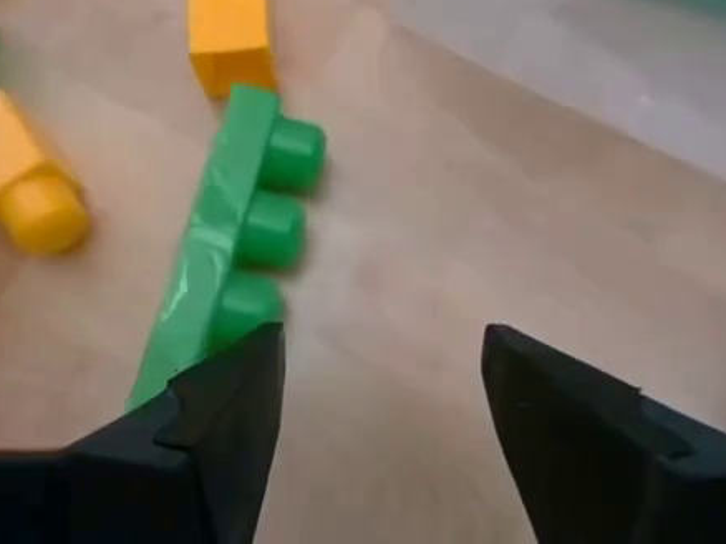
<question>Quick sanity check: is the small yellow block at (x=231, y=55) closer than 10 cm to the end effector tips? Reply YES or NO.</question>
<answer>NO.</answer>
